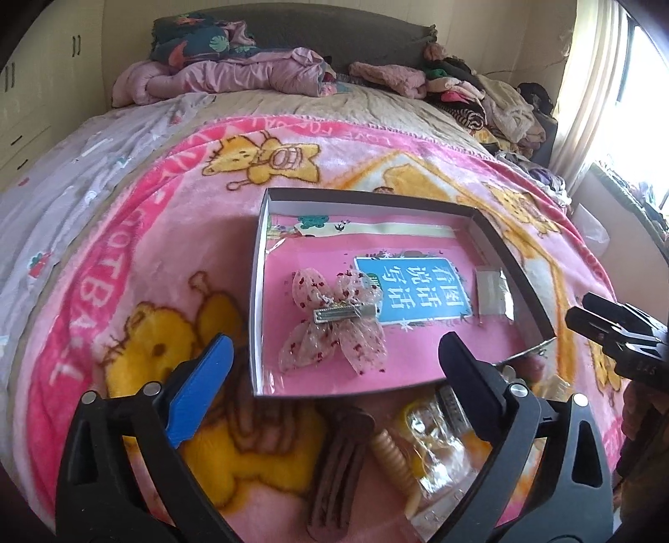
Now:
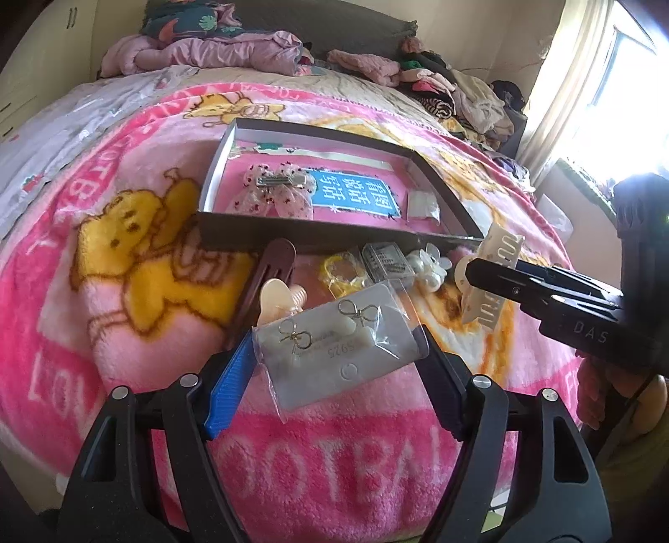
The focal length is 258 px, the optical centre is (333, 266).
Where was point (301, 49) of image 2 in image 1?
[323, 66]
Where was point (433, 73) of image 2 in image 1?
[461, 82]
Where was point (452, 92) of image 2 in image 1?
[481, 100]
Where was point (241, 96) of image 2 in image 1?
[267, 136]
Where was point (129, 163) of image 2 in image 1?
[144, 257]
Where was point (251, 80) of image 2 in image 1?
[275, 107]
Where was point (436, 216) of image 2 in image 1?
[509, 313]
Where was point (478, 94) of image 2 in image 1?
[508, 100]
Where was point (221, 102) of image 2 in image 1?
[245, 145]
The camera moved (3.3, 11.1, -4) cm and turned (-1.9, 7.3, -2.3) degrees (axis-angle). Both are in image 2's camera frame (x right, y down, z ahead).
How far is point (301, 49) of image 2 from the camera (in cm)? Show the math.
In image 1: (323, 66)
Lens distortion: too large to triangulate
Estimated depth ≈ 88.4 cm
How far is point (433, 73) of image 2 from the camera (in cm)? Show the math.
In image 1: (461, 82)
Lens distortion: too large to triangulate
Estimated depth ≈ 124.1 cm
